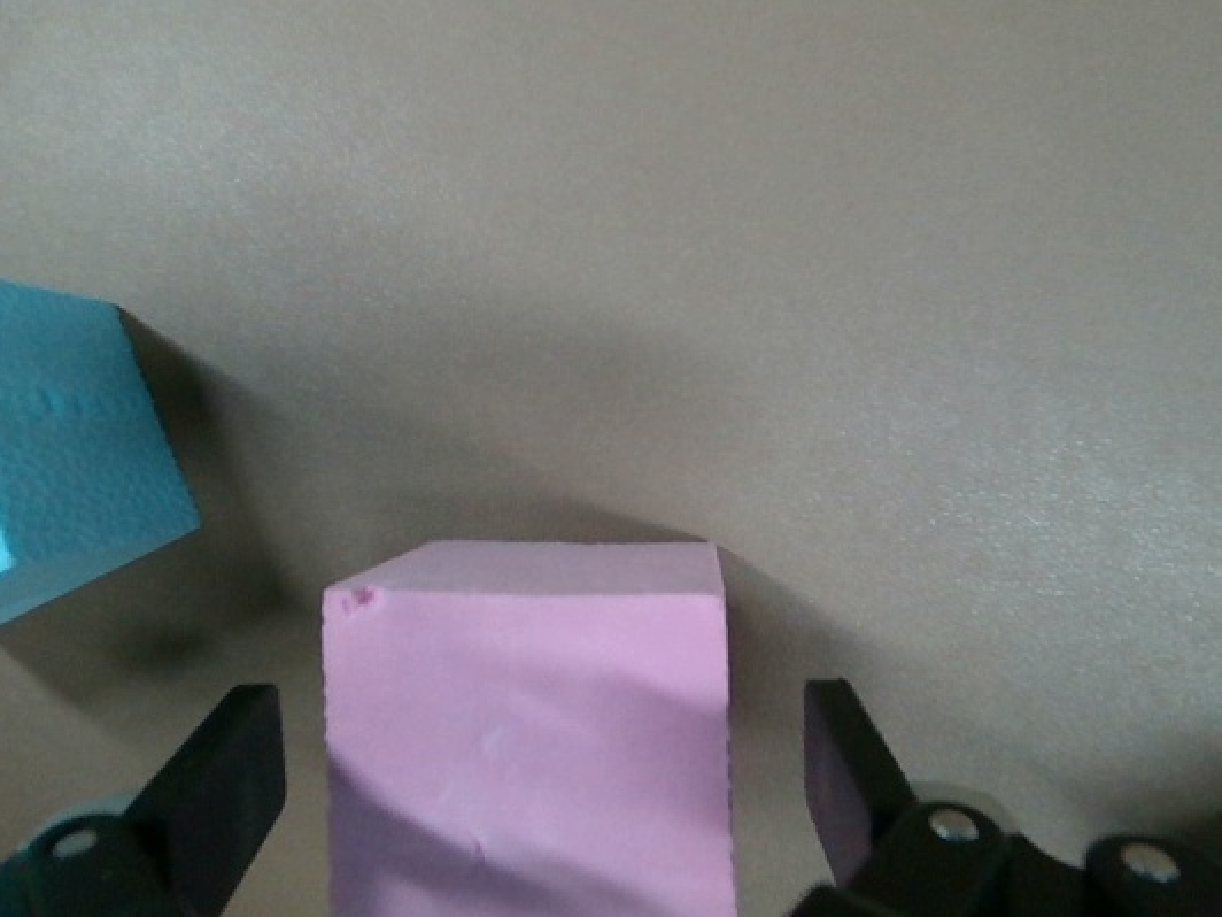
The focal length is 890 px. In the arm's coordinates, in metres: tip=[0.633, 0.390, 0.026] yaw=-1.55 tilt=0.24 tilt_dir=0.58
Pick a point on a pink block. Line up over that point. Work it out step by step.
Pink block: pixel (529, 697)
Where the gripper would land: (543, 692)
Error right in the picture ≈ 0.004 m
Error up in the picture ≈ 0.007 m
Picture right, in the arm's axes = (cos(yaw), sin(yaw)) = (cos(-1.55), sin(-1.55)) = (0.021, -1.000)
Picture up, in the arm's axes = (-sin(yaw), cos(yaw)) = (1.000, 0.021)
Move = error right × picture right + error up × picture up = 0.004 × (0.021, -1.000) + 0.007 × (1.000, 0.021) = (0.007, -0.004) m
Target = tip + move = (0.633, 0.390) + (0.007, -0.004) = (0.640, 0.386) m
Distance to move = √(0.007² + (-0.004)²) = 0.008 m
Lined up to begin with (within 0.02 m)? 0.008 < 0.02, so yes
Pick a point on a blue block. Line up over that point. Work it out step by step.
Blue block: pixel (24, 479)
Where the gripper would land: (543, 692)
Error right in the picture ≈ -0.090 m
Error up in the picture ≈ 0.041 m
Picture right, in the arm's axes = (cos(yaw), sin(yaw)) = (cos(-1.55), sin(-1.55)) = (0.021, -1.000)
Picture up, in the arm's axes = (-sin(yaw), cos(yaw)) = (1.000, 0.021)
Move = error right × picture right + error up × picture up = -0.090 × (0.021, -1.000) + 0.041 × (1.000, 0.021) = (0.039, 0.091) m
Target = tip + move = (0.633, 0.390) + (0.039, 0.091) = (0.672, 0.481) m
Distance to move = √(0.039² + 0.091²) = 0.099 m
Lined up to begin with (within 0.02 m)? 0.099 ≥ 0.02, so no
